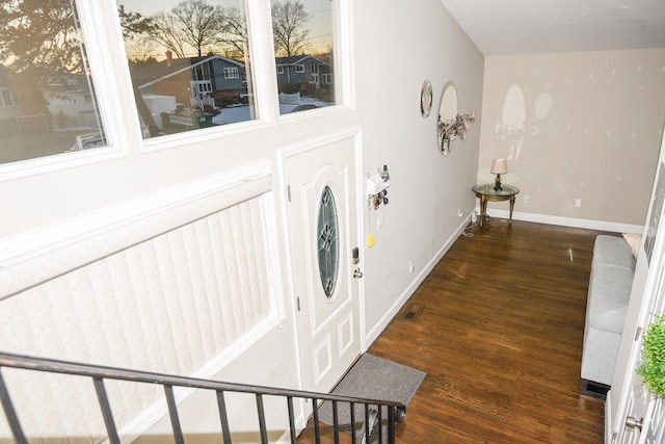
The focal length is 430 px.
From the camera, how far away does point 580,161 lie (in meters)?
6.77

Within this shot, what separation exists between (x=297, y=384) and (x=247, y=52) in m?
2.34

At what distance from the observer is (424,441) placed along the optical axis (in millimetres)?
3184

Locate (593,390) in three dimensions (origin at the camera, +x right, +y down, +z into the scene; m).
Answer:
(2.17, 1.40, 3.55)

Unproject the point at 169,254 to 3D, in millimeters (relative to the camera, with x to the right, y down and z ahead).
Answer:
(-790, 156, 2072)

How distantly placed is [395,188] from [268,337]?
7.13 ft

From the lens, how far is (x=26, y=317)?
1.55m

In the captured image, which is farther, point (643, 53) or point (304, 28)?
point (643, 53)

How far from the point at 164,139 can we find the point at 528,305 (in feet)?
14.3

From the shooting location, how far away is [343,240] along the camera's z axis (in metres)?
3.59

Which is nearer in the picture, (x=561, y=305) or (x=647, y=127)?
(x=561, y=305)

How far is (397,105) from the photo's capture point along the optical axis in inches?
164

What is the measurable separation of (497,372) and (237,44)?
3.40m

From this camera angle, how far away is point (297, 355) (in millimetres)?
3154

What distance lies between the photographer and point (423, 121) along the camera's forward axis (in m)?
4.85

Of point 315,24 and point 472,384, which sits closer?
point 315,24

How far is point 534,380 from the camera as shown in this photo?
3.72 meters

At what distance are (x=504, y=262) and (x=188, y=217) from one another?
5.00 meters

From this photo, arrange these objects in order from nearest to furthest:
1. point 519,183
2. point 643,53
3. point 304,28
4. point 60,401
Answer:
point 60,401 < point 304,28 < point 643,53 < point 519,183

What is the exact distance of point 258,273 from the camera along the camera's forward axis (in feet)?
8.79

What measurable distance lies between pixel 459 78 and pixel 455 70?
24 cm

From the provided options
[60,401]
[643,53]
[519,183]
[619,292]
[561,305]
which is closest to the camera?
[60,401]

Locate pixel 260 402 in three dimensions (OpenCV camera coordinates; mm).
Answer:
(-218, 545, 1286)
